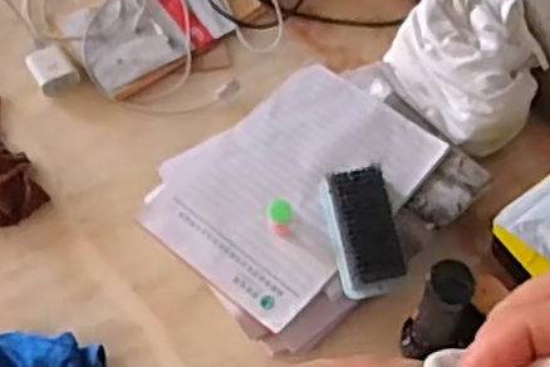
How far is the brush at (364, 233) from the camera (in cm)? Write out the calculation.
Opposite edges: (346, 170), (377, 296)
Actual span across the line of sight ≈ 12.1 cm
Span in pixels = √((377 - 346)² + (296 - 170)²) = 130 px
Focal length ≈ 850 px
Distance = focal length × actual span / span in pixels = 850 × 12.1 / 130 = 79.1 cm
